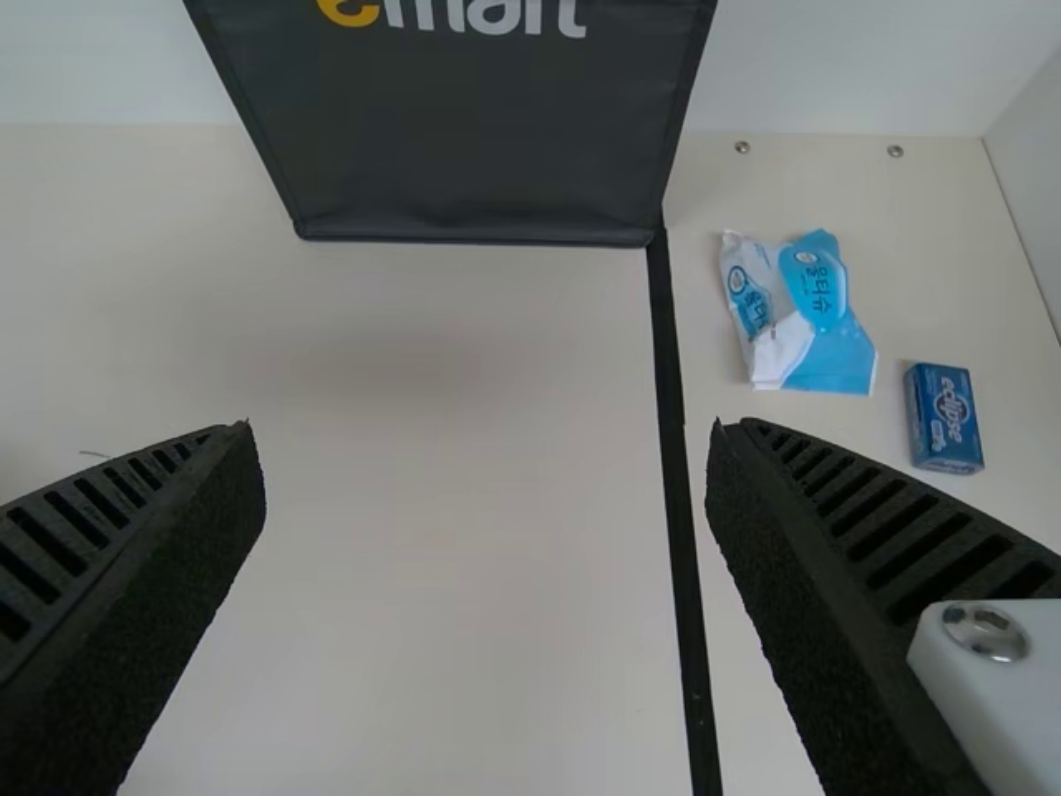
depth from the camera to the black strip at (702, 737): 38.4 centimeters.
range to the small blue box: 45.9 centimeters.
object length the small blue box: 8.0 centimeters.
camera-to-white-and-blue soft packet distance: 44.5 centimeters.
